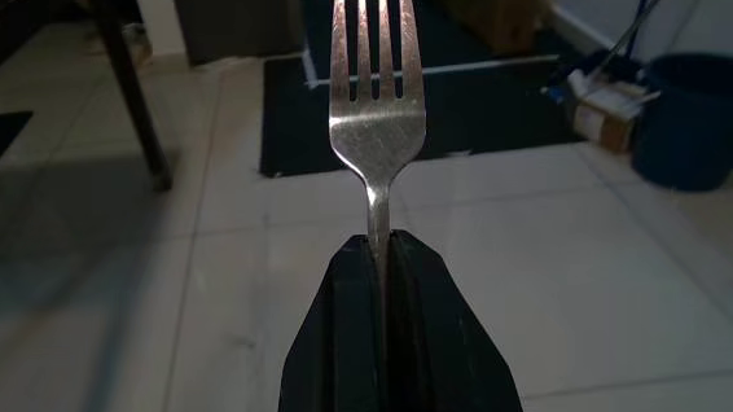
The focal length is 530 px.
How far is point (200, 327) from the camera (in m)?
1.059
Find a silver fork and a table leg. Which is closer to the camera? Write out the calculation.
Silver fork: at (377, 134), depth ≈ 11.9 cm
Table leg: at (104, 11), depth ≈ 118.4 cm
Comparison: 11.9 < 118.4
Answer: silver fork
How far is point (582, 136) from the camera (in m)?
1.468
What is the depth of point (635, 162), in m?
1.320
